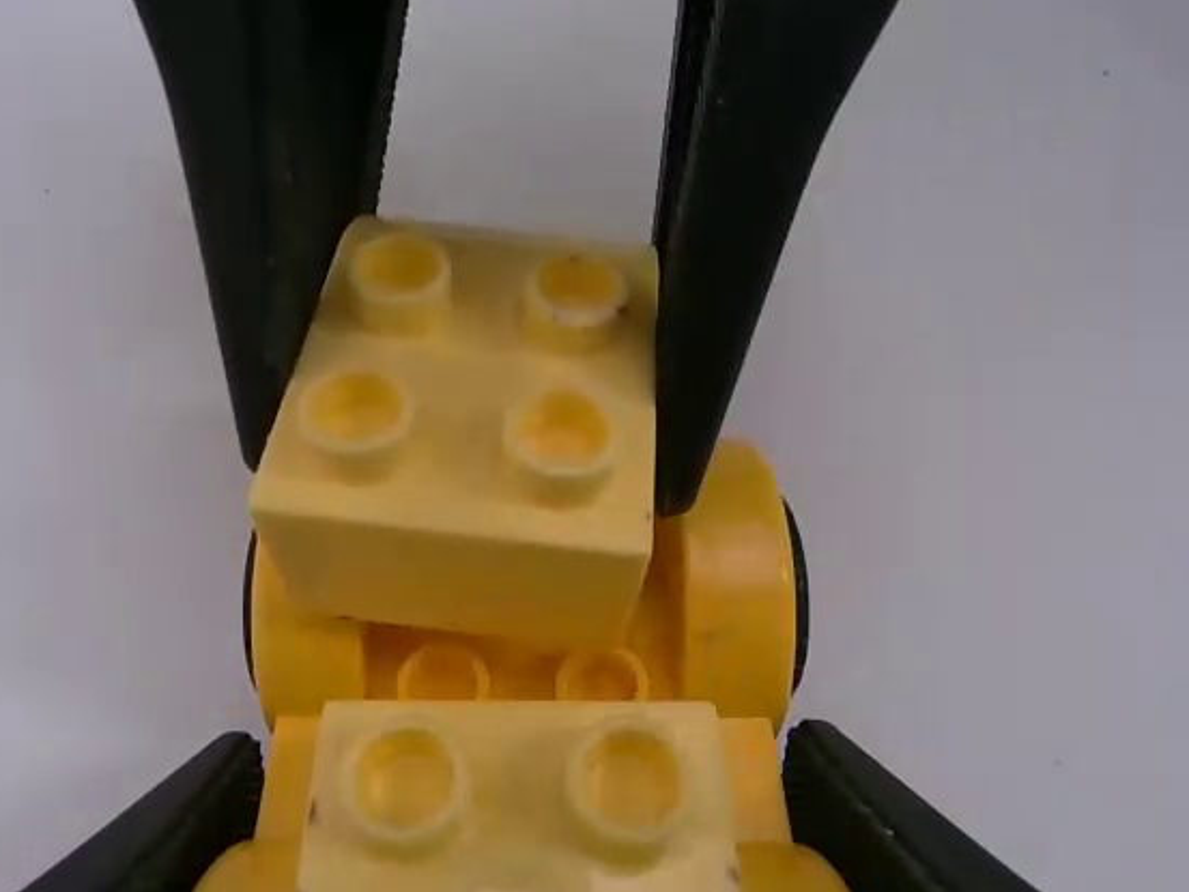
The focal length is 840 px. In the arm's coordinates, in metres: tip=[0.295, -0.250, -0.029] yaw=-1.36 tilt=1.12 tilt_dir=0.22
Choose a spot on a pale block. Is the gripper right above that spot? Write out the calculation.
Pale block: pixel (459, 465)
Spot straight below the gripper: (523, 777)
Offset right in the picture ≈ -0.004 m
Offset up in the picture ≈ 0.012 m
Picture right, in the arm's axes = (cos(yaw), sin(yaw)) = (cos(-1.36), sin(-1.36)) = (0.209, -0.978)
Picture up, in the arm's axes = (-sin(yaw), cos(yaw)) = (0.978, 0.209)
Move = offset right * picture right + offset up * picture up = -0.004 * (0.209, -0.978) + 0.012 * (0.978, 0.209) = (0.011, 0.006) m
New position = tip + move = (0.295, -0.250) + (0.011, 0.006) = (0.306, -0.244) m
Length of the move = sqrt(0.011^2 + 0.006^2) = 0.013 m
Lined up (within 0.02 m)? 0.013 < 0.02, so yes
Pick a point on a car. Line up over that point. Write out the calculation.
Car: pixel (740, 572)
Spot straight below the gripper: (523, 777)
Offset right in the picture ≈ 0.023 m
Offset up in the picture ≈ 0.012 m
Picture right, in the arm's axes = (cos(yaw), sin(yaw)) = (cos(-1.36), sin(-1.36)) = (0.209, -0.978)
Picture up, in the arm's axes = (-sin(yaw), cos(yaw)) = (0.978, 0.209)
Move = offset right * picture right + offset up * picture up = 0.023 * (0.209, -0.978) + 0.012 * (0.978, 0.209) = (0.017, -0.020) m
New position = tip + move = (0.295, -0.250) + (0.017, -0.020) = (0.312, -0.270) m
Length of the move = sqrt(0.017^2 + (-0.020)^2) = 0.026 m
Lined up before the move (within 0.02 m)? 0.026 >= 0.02, so no
